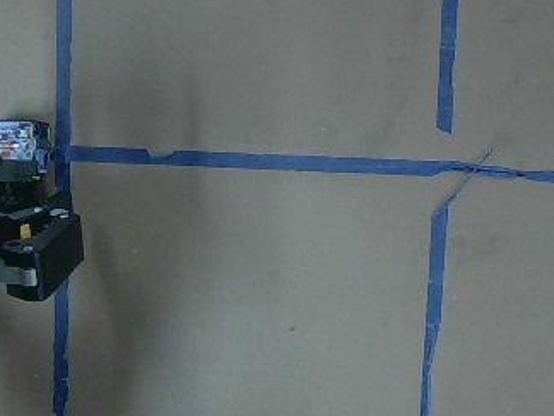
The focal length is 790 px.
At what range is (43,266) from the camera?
15.97 inches

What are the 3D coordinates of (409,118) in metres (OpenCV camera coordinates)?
(0.084, -0.057, 0.503)

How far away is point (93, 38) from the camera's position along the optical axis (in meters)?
0.519

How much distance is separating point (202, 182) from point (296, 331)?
114 mm

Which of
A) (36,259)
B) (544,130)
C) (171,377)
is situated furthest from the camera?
(171,377)

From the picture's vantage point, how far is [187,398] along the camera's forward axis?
53.3 centimetres

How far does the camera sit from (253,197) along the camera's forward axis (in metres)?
0.517

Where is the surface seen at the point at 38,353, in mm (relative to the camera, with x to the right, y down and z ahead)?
(-156, 96, 541)

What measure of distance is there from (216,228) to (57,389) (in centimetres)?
15.2

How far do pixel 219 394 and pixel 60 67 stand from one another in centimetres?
23.4

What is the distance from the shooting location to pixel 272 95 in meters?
0.511

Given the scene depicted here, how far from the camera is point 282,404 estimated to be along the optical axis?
0.527 meters

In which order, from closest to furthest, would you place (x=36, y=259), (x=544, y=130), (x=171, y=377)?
(x=36, y=259), (x=544, y=130), (x=171, y=377)

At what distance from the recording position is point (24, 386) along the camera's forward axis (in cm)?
54.4

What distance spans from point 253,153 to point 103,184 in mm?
99

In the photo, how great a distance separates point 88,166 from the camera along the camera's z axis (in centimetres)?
52.7

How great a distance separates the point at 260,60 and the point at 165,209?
0.114 meters

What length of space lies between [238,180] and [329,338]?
0.389ft

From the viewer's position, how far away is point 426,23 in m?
0.496

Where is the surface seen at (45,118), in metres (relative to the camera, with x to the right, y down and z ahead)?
(-0.146, -0.056, 0.527)

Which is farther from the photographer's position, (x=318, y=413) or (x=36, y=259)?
(x=318, y=413)

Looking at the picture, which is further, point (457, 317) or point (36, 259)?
point (457, 317)
